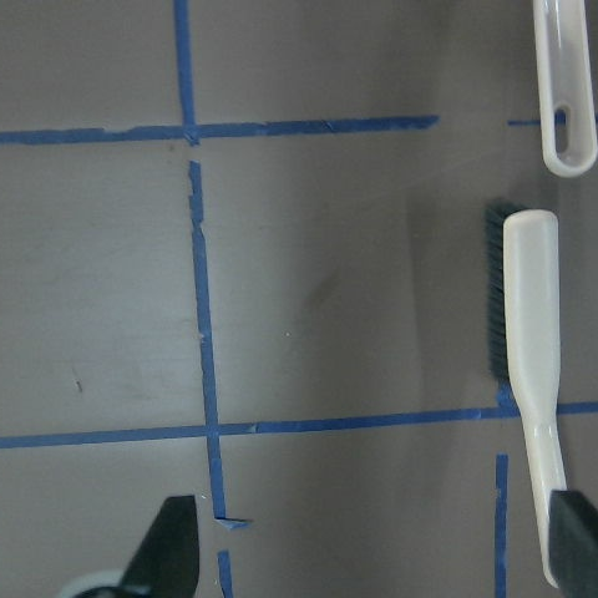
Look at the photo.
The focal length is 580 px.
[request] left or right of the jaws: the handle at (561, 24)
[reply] right
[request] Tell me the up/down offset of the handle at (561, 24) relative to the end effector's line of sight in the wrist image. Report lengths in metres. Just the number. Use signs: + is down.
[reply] -0.203
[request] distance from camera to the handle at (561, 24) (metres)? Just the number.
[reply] 0.350
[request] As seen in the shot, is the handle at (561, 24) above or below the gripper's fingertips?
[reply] above
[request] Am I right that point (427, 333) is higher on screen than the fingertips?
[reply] yes
